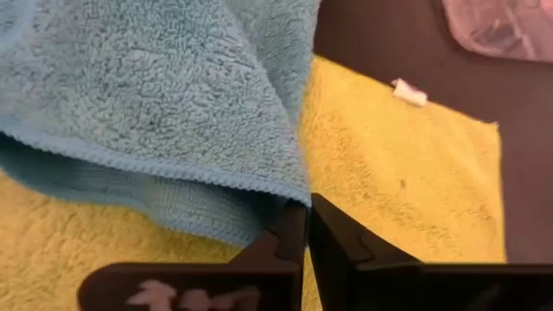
**For the surface at (530, 228) and the surface at (113, 89), whose distance to the camera is larger? Answer in a sentence.**
From the camera's viewpoint, the farther of the surface at (530, 228) and the surface at (113, 89) is the surface at (530, 228).

**How far does the surface at (531, 234) lie from the point of view of this shot? Round it. Answer in a sentence.**
The surface at (531, 234) is at a depth of 17cm.

**What's the depth of the surface at (402, 104) in this frame? Round it. Answer in a sentence.**
The distance between the lens and the surface at (402, 104) is 17cm.

**Quick check: how far is the surface at (518, 165) from the surface at (113, 89)? Round it. Answer in a sentence.**
The real-world distance between the surface at (518, 165) and the surface at (113, 89) is approximately 24cm.

**Is the surface at (259, 199) nearer to the camera than the surface at (518, 165), or the other way round? Answer in a sentence.**
Between the surface at (518, 165) and the surface at (259, 199), the one closer to the camera is the surface at (259, 199).

**Distance of the surface at (480, 149) from the lens? Round it. Answer in a sentence.**
Along the camera's viewing axis, the surface at (480, 149) is 18cm out.

**Quick check: how far is the surface at (480, 149) from the surface at (531, 234)? Round it. Answer in a sentence.**
The distance separating the surface at (480, 149) and the surface at (531, 234) is roughly 6cm.

